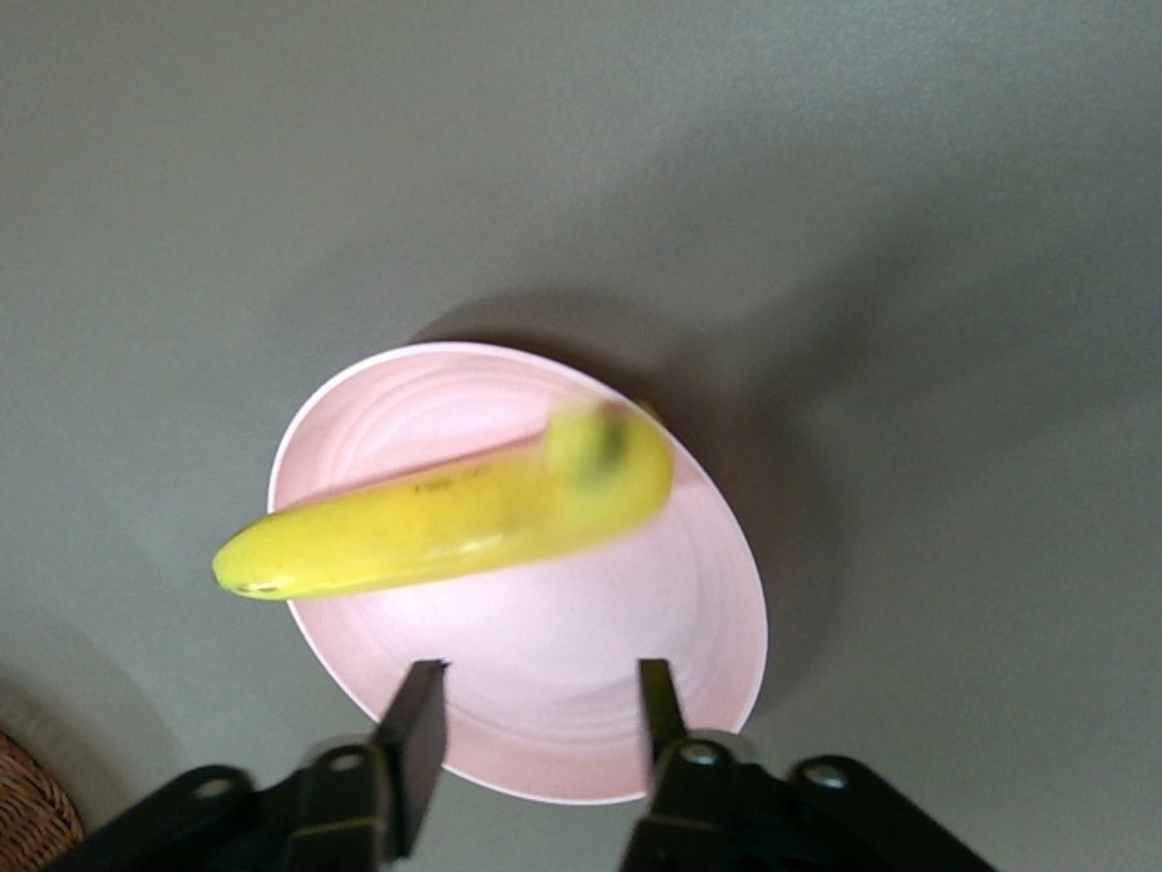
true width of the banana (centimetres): 3.8
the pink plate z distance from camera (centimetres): 28.5
